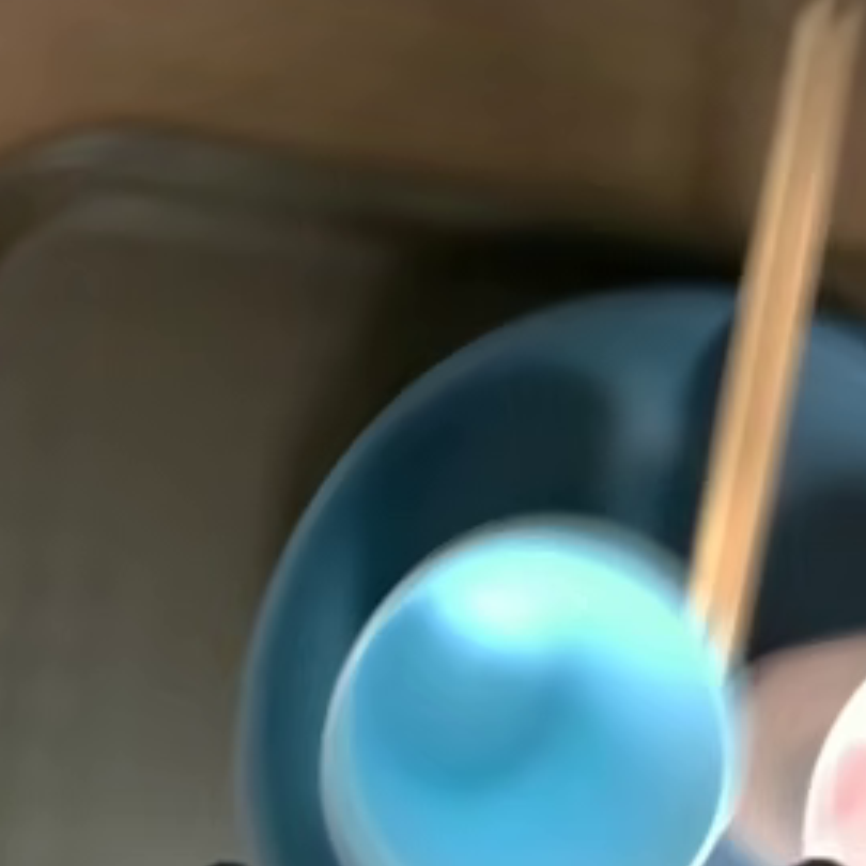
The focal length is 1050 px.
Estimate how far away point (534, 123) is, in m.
0.287
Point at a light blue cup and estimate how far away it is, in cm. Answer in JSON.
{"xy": [527, 771], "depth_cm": 22.7}
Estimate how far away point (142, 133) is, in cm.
25.8
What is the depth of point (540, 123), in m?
0.288
